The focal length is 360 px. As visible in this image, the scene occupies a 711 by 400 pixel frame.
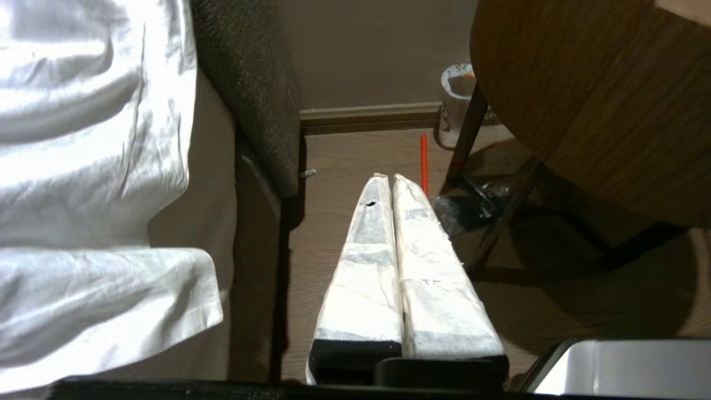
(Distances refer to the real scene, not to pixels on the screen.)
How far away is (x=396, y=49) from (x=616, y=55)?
0.553 m

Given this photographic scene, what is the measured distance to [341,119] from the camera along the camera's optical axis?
2.925 ft

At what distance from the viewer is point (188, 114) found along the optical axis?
10.97 inches

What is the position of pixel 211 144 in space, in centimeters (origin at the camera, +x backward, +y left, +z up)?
(-40.3, 16.2, 6.8)

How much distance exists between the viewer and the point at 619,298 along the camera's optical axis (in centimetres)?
68.2

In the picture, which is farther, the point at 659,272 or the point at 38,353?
the point at 659,272

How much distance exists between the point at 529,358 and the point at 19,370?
0.696 metres

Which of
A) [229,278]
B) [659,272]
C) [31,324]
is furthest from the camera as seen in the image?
[659,272]

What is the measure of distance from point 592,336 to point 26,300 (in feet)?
2.592

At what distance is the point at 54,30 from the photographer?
22.2cm

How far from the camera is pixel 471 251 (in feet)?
2.458

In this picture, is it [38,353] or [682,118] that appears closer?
[38,353]

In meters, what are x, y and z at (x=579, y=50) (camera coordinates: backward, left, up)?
(-0.241, -0.151, 0.105)

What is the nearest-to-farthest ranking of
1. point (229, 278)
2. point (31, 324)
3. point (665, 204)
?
point (31, 324) < point (665, 204) < point (229, 278)

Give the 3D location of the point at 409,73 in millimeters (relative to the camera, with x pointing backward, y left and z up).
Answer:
(-784, -118, 288)

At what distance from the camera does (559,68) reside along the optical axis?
0.862 feet

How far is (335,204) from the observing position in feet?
2.694

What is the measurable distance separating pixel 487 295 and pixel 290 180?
438 mm

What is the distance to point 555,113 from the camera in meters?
0.287

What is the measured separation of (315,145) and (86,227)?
0.726 meters

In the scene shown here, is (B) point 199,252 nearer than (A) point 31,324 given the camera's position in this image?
No

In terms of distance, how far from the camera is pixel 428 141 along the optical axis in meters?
0.903

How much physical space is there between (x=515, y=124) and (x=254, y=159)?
363mm
